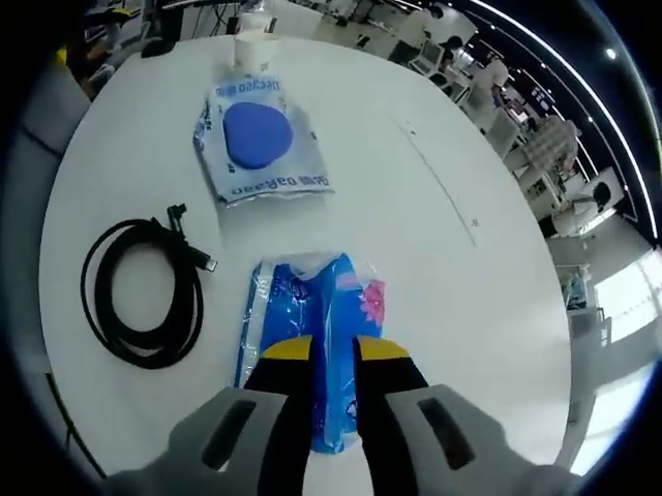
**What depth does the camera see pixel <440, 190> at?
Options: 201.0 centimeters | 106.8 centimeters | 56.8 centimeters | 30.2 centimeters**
30.2 centimeters

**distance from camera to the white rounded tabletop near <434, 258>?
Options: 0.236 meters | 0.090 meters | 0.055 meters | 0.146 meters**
0.236 meters

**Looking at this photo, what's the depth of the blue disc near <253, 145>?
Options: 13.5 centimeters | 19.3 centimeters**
19.3 centimeters

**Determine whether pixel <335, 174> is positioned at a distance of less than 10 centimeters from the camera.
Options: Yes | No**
No

